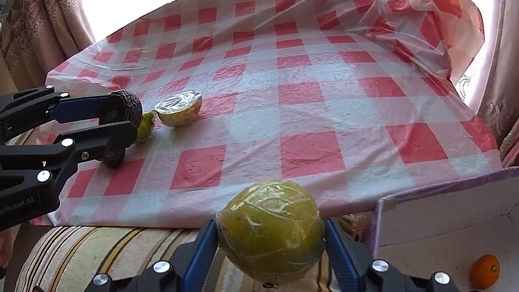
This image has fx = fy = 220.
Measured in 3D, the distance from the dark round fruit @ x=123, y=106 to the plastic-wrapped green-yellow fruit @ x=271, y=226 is 11.9 cm.
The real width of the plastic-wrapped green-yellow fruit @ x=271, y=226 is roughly 5.3 cm.
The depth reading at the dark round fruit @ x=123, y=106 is 11.8 cm.
